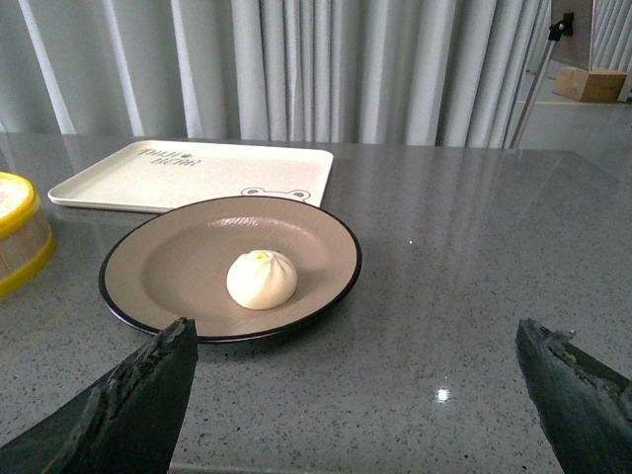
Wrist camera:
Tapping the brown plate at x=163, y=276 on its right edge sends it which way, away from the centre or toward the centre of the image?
Away from the centre
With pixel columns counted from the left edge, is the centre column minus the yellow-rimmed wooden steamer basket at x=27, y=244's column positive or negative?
Positive
